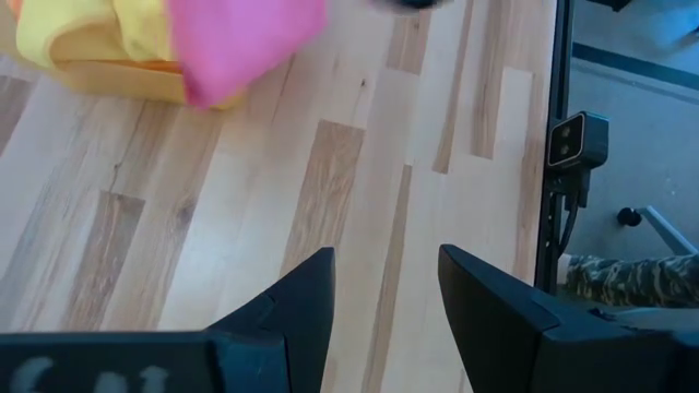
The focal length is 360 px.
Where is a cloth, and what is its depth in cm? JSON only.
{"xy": [649, 283], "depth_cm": 85.5}
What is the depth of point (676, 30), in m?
1.433
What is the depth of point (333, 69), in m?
0.359
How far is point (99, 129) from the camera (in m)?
0.322
